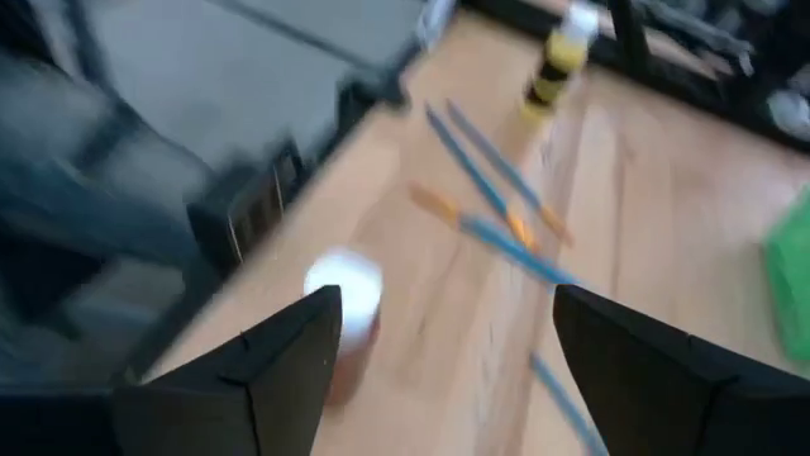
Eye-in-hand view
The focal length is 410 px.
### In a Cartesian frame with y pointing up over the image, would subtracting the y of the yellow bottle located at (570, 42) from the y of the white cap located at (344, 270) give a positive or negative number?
negative

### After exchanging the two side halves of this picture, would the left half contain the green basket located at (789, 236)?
yes

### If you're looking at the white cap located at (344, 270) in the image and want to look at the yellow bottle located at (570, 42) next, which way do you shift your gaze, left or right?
right

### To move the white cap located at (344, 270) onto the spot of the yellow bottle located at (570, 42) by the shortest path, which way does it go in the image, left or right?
right

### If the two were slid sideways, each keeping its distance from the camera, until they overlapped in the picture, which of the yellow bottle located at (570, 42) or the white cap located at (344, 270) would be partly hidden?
the yellow bottle

